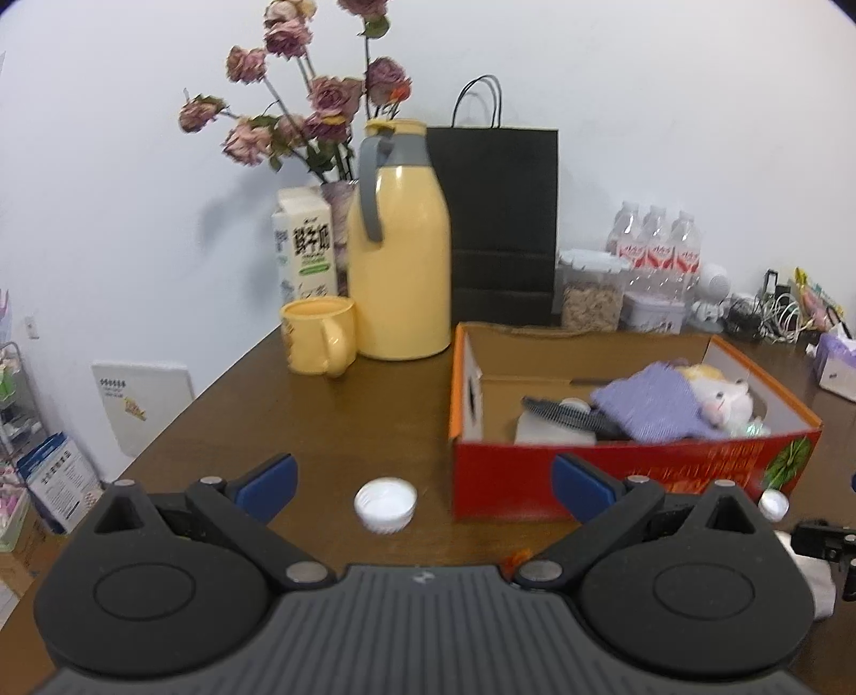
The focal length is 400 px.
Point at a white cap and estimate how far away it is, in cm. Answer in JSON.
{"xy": [386, 506], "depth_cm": 26.2}
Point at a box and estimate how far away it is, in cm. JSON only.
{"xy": [660, 462], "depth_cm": 22.6}
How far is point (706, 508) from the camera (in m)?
0.071
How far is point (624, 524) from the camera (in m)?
0.072
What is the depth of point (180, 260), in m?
0.771
